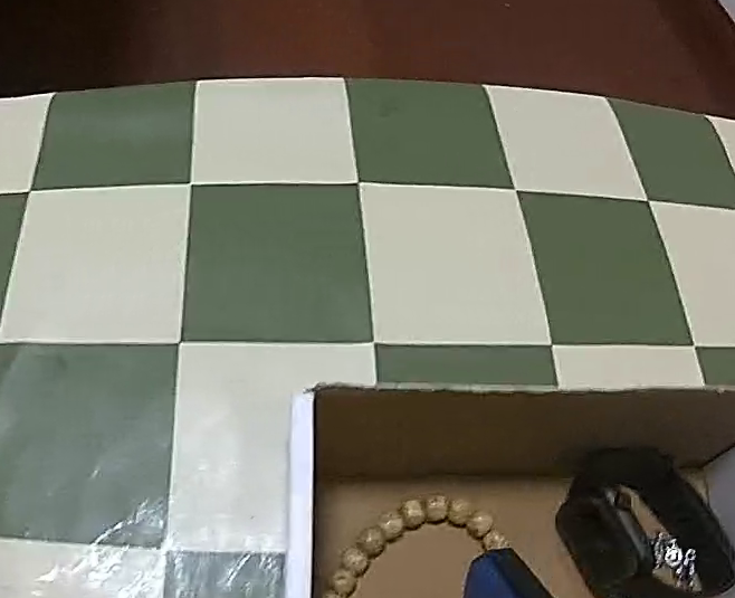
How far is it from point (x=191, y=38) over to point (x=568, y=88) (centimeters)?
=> approximately 62 centimeters
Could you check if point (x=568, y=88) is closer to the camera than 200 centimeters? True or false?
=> true
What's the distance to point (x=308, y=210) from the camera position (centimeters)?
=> approximately 30 centimeters
